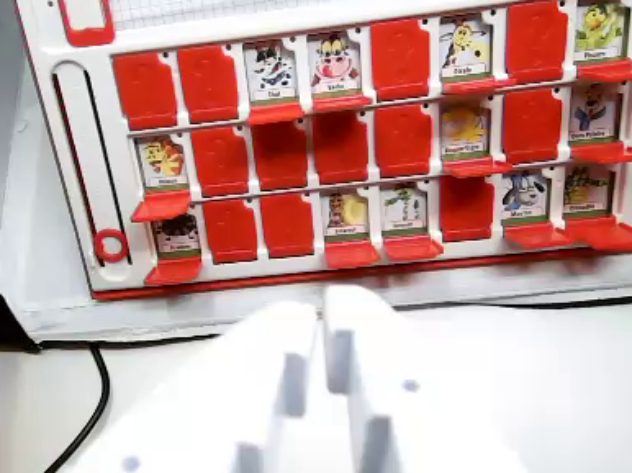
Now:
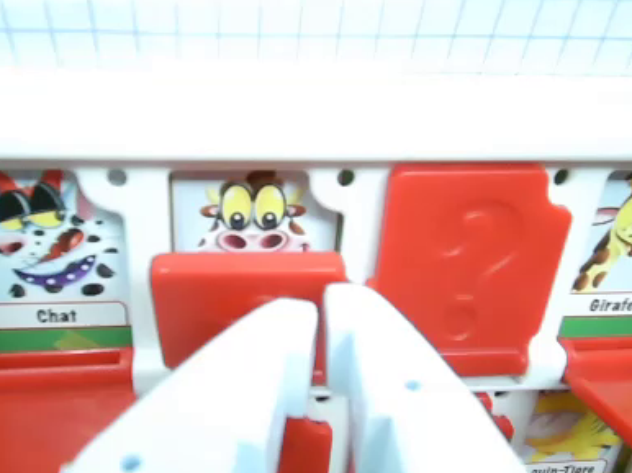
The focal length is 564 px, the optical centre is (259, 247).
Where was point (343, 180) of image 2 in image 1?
[357, 31]
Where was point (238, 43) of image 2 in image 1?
out of view
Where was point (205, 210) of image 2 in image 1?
[317, 50]
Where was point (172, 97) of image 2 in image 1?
[307, 13]
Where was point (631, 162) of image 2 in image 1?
[443, 13]
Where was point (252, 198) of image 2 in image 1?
[331, 44]
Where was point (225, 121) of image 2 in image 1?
[321, 17]
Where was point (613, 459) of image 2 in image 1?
[484, 141]
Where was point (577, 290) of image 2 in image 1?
[446, 65]
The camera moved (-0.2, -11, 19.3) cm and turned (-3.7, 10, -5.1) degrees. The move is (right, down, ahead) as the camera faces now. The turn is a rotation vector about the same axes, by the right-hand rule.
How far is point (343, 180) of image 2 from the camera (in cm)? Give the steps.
Same point in image 1: (357, 31)
Lens distortion: small
With the camera's turn undone = (357, 31) rotated by (3.7, -10, 5.1) degrees = (279, -2)
Disparity in y = -2 - 180 = -182 px
Pixels from centre = -2 - 247 = -249 px
Depth = (focal length · move down - pixels from centre · move ahead) / disparity = (564 · (-11) - (-249) · 19.3) / (-182) = (-6204 - (-4805.7)) / (-182) = -1398.3 / (-182) = 7.7 cm
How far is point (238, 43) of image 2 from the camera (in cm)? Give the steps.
Same point in image 1: out of view, so can't triangulate
Depth ≈ 7.1 cm
